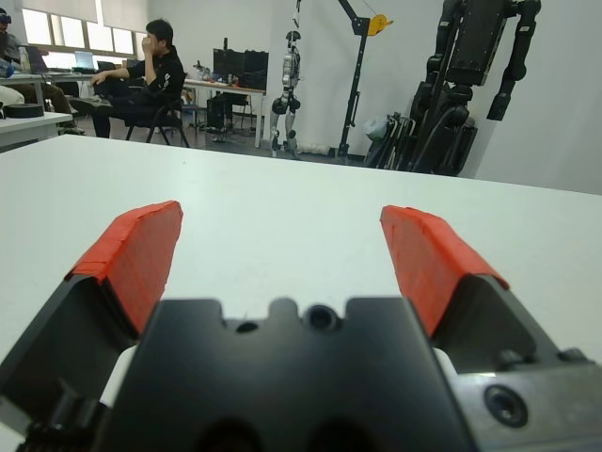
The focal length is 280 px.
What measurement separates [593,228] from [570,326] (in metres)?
0.387

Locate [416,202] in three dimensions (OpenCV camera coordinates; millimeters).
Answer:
(229, -58, 487)

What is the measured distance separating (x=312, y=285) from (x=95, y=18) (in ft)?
19.528

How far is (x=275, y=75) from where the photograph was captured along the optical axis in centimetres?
344.6

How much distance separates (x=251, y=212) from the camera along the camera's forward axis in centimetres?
37.5

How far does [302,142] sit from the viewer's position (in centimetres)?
374.2

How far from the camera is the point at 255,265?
273 mm

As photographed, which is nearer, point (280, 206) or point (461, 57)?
point (280, 206)

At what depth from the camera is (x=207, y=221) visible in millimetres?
337

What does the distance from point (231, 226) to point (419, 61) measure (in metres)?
3.741

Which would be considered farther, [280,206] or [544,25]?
[544,25]

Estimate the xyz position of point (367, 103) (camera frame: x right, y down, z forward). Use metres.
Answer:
(1.023, -1.621, 3.441)

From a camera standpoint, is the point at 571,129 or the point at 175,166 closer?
the point at 175,166

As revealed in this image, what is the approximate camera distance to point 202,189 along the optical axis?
1.383ft

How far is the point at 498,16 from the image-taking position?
5.305 ft

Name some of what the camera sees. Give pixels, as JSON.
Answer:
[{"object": "seated person", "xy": [142, 81]}]

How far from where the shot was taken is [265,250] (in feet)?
0.980

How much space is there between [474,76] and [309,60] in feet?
6.963
